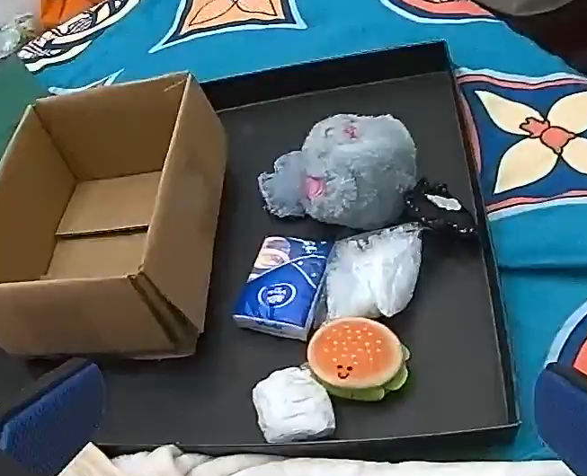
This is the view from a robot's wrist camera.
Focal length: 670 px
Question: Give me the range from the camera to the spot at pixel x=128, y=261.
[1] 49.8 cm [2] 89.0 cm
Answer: [1] 49.8 cm

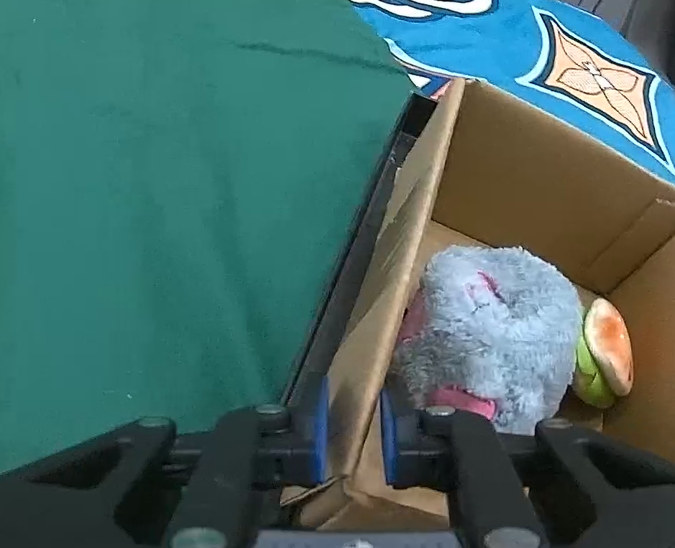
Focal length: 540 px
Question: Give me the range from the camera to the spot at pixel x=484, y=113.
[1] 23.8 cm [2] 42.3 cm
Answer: [1] 23.8 cm

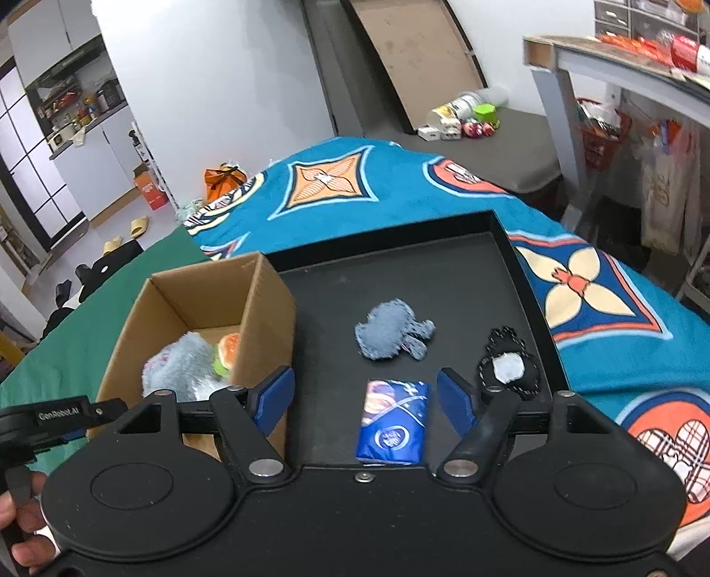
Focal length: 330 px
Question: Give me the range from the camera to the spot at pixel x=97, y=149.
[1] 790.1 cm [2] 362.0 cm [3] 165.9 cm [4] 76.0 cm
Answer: [3] 165.9 cm

